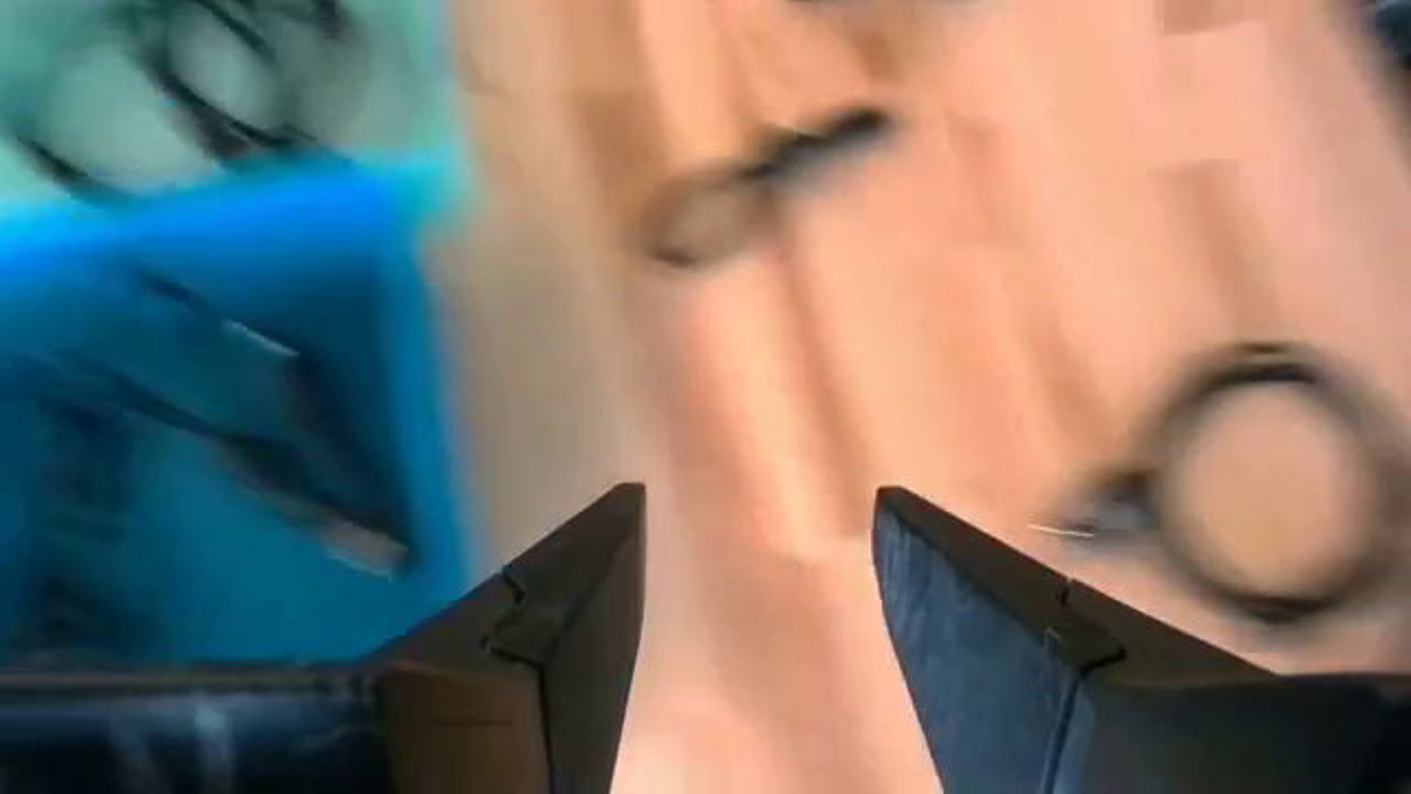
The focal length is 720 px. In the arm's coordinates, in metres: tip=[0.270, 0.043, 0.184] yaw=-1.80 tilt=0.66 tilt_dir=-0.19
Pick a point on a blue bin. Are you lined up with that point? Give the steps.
Blue bin: pixel (217, 583)
Where the gripper would land if lowered vertically: (752, 595)
Offset right in the picture ~ -0.209 m
Offset up in the picture ~ 0.004 m
Picture right, in the arm's axes = (cos(yaw), sin(yaw)) = (cos(-1.80), sin(-1.80)) = (-0.227, -0.974)
Picture up, in the arm's axes = (-sin(yaw), cos(yaw)) = (0.974, -0.227)
Move = offset right * picture right + offset up * picture up = -0.209 * (-0.227, -0.974) + 0.004 * (0.974, -0.227) = (0.051, 0.203) m
Target = tip + move = (0.270, 0.043) + (0.051, 0.203) = (0.321, 0.246) m
Length of the move = sqrt(0.051**2 + 0.203**2) = 0.209 m
Lined up (within 0.02 m)? 0.209 >= 0.02, so no
